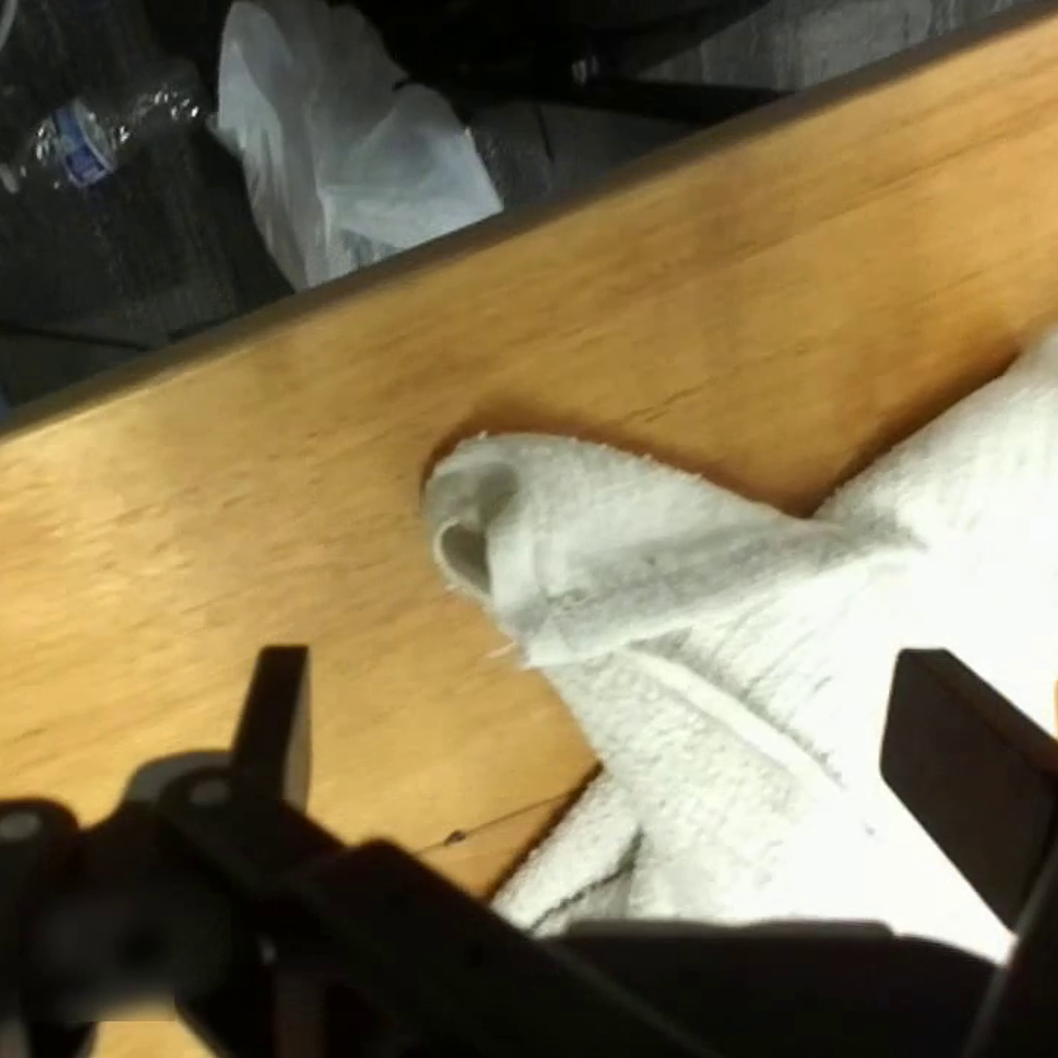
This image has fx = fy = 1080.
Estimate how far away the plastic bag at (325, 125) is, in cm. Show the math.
Real size ≈ 17.0 cm
Opposite edges: (243, 163), (414, 85)
Apparent size = √((414 − 243)² + (163 − 85)²) = 188 px
Depth = focal length × real size ÷ apparent size = 1080 × 17.0 ÷ 188 = 97.7 cm
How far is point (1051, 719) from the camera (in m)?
0.301
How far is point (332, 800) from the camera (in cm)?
27.8
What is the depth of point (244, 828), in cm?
10.8
